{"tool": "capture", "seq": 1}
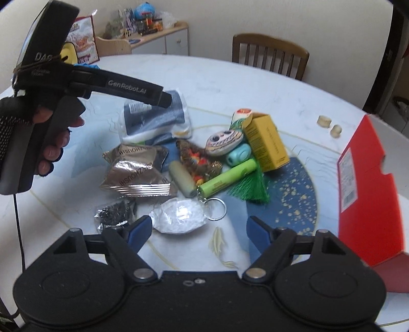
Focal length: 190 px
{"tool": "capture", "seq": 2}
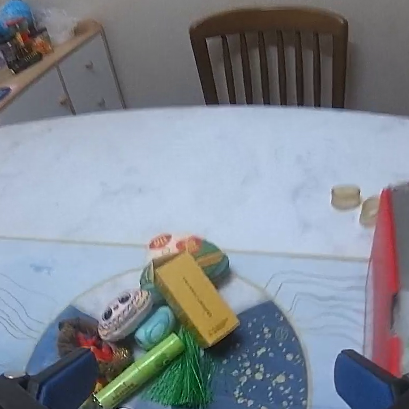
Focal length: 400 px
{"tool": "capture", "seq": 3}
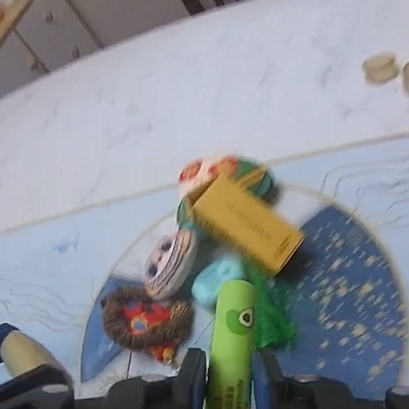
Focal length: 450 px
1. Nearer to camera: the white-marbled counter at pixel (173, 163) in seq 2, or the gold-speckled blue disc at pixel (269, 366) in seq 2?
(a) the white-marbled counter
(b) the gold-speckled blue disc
(b)
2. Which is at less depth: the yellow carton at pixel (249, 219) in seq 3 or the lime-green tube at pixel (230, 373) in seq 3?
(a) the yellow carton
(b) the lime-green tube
(b)
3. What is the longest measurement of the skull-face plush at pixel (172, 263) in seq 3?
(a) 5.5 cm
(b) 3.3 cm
(a)
